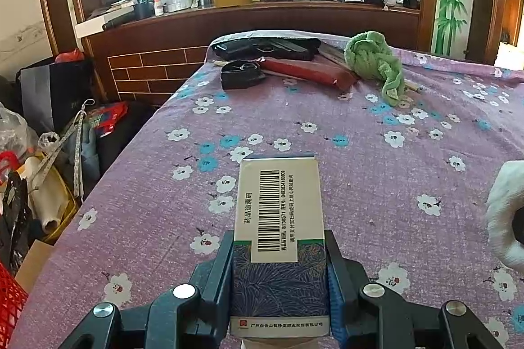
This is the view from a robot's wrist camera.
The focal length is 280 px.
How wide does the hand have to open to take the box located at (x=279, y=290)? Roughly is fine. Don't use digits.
three centimetres
